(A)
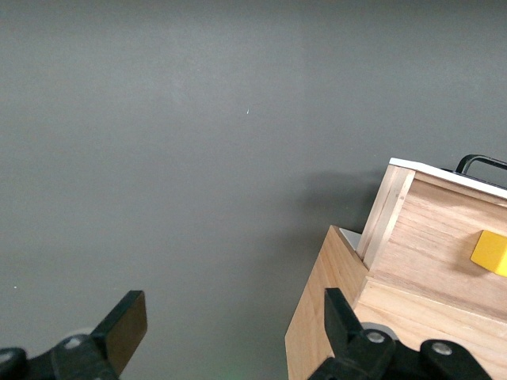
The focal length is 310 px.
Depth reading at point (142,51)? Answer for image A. Around 51.1 centimetres.
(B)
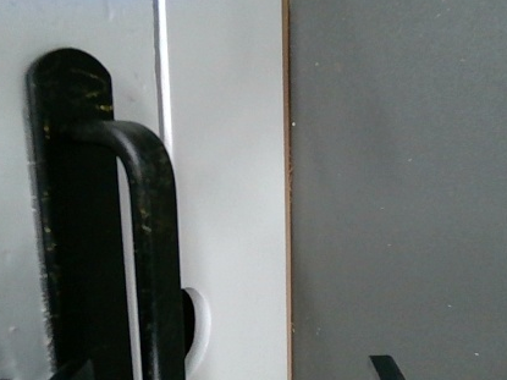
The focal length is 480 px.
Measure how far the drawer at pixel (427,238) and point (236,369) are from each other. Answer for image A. Around 46.6 centimetres.
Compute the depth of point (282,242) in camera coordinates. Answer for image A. Around 57.9 centimetres.
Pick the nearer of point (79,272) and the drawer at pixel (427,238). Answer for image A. The drawer at pixel (427,238).
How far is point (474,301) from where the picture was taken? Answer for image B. Around 24.4 centimetres.
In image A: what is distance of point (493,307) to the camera Around 48.8 centimetres.
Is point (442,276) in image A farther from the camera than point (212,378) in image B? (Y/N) Y.
